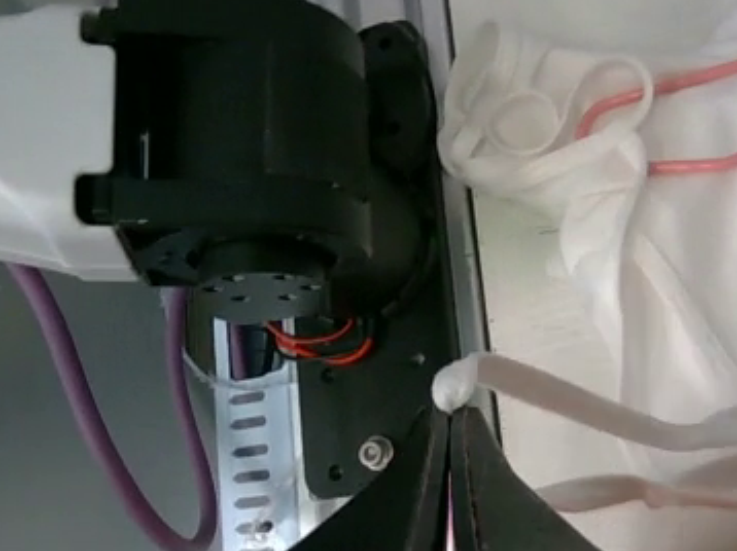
### At what distance from the camera does the spot at pixel <344, 75> appear? Roughly is fine.
23 cm.

### The spot at pixel <581, 441> and the spot at pixel <95, 109>: which is further from the camera?
The farther one is the spot at pixel <581, 441>.

### Distance from camera: which is greater, the spot at pixel <618, 52> or the spot at pixel <608, 523>?
The spot at pixel <618, 52> is the more distant one.

